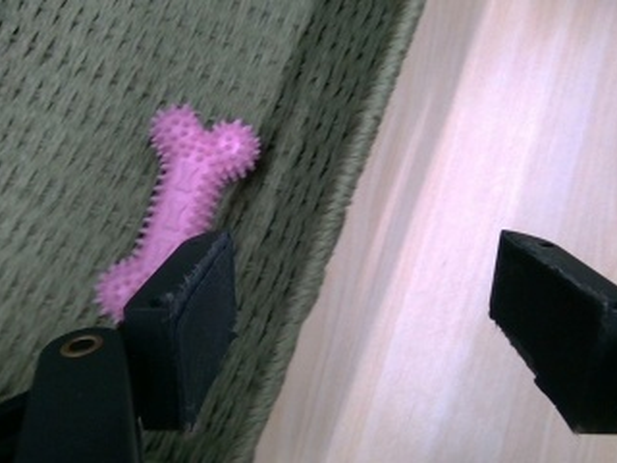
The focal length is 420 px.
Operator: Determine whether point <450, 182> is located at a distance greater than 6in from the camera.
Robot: Yep
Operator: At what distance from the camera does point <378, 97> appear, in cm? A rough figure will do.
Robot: 13cm
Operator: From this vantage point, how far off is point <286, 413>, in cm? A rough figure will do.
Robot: 24cm
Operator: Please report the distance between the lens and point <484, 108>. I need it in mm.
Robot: 260mm
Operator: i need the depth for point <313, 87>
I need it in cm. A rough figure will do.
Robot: 25cm
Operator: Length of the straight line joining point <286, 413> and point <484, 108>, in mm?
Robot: 221mm
